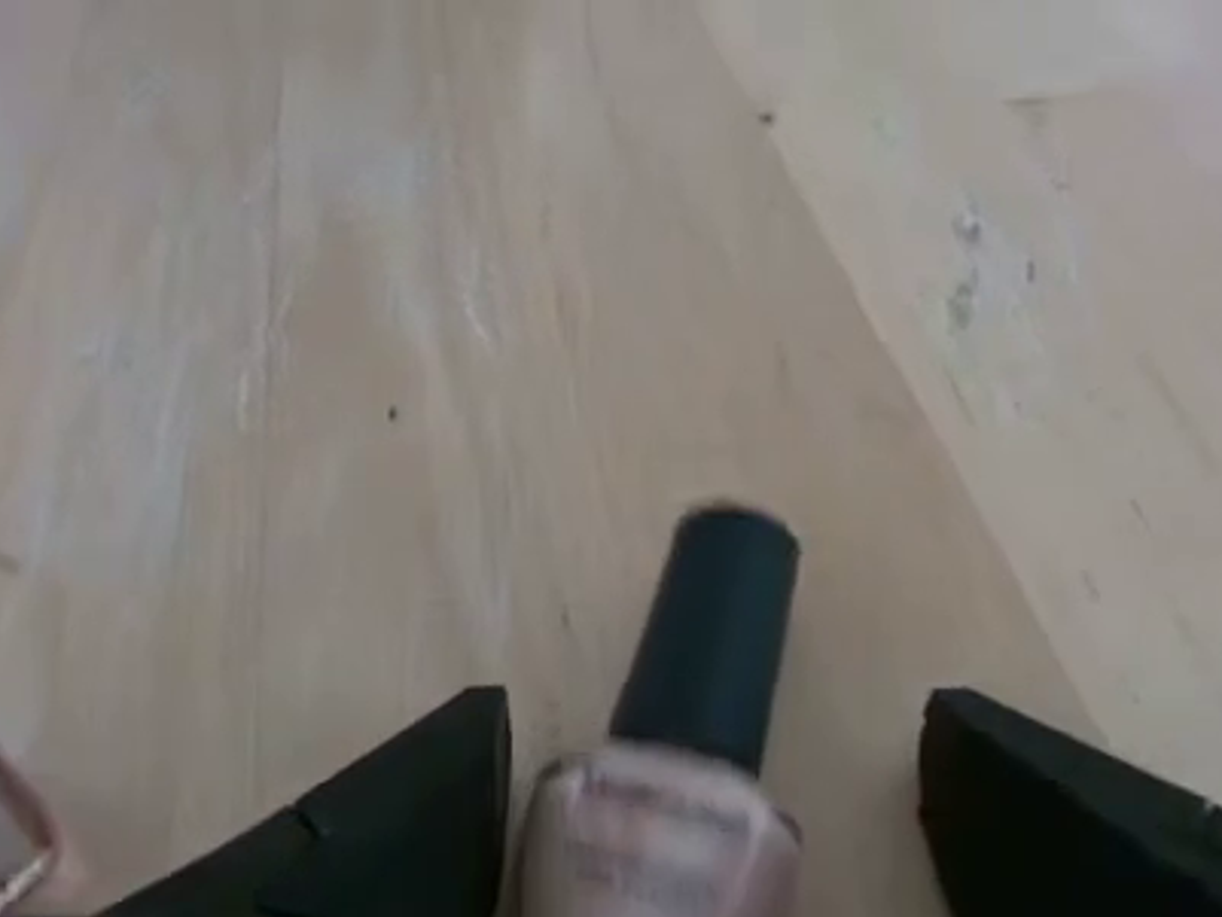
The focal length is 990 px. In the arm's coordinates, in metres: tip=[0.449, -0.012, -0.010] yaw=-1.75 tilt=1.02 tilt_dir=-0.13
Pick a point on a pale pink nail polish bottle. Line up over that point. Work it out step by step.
Pale pink nail polish bottle: at (702, 866)
Spot straight below the gripper: (709, 721)
Error right in the picture ≈ -0.002 m
Error up in the picture ≈ -0.024 m
Picture right, in the arm's axes = (cos(yaw), sin(yaw)) = (cos(-1.75), sin(-1.75)) = (-0.178, -0.984)
Picture up, in the arm's axes = (-sin(yaw), cos(yaw)) = (0.984, -0.178)
Move = error right × picture right + error up × picture up = -0.002 × (-0.178, -0.984) + (-0.024) × (0.984, -0.178) = (-0.023, 0.006) m
New position = tip + move = (0.449, -0.012) + (-0.023, 0.006) = (0.426, -0.006) m
Length of the move = √((-0.023)² + 0.006²) = 0.024 m
Already lined up (within 0.02 m)? 0.024 ≥ 0.02, so no
